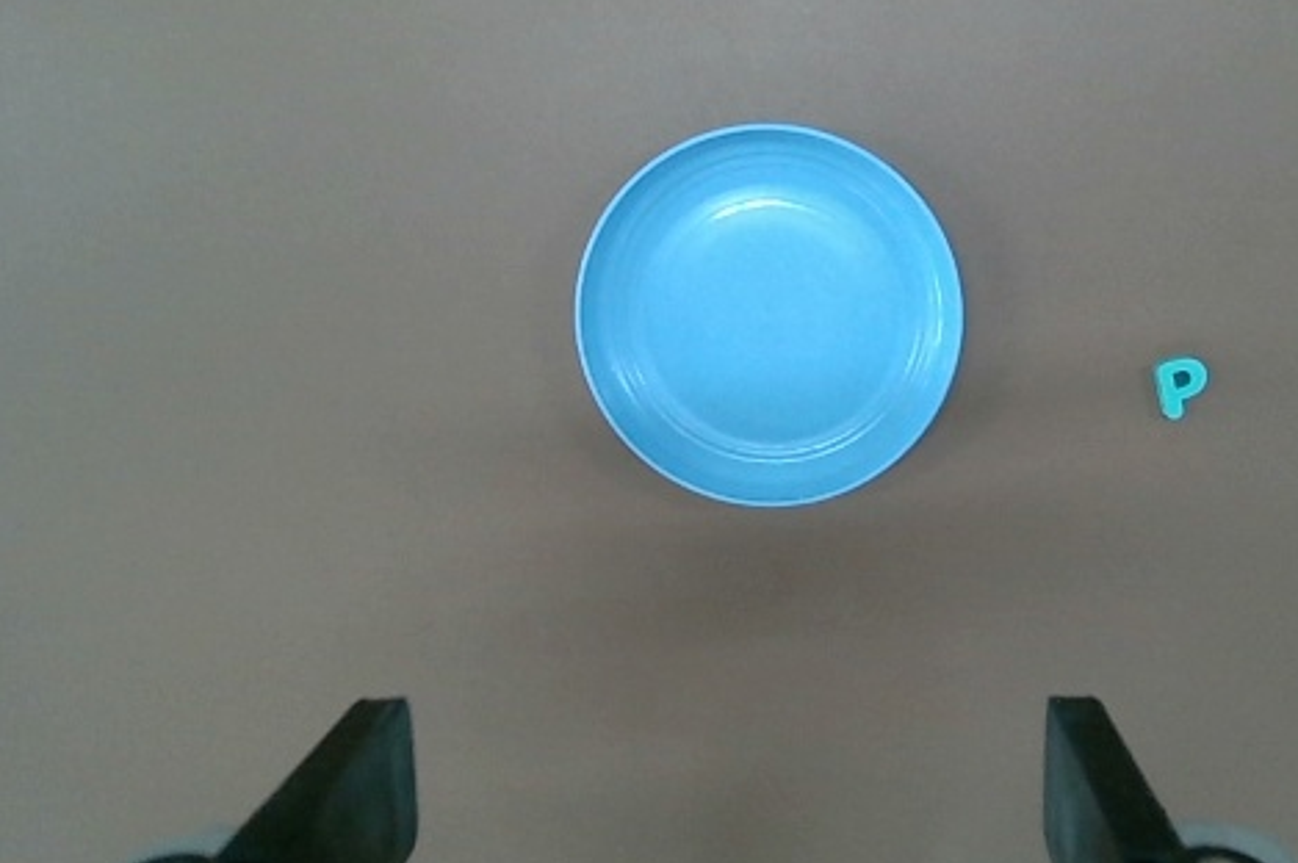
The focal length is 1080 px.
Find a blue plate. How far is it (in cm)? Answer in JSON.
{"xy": [773, 311], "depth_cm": 56.4}
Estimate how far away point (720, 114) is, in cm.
55.8
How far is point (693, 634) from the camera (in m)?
0.60
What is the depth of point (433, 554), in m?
0.59
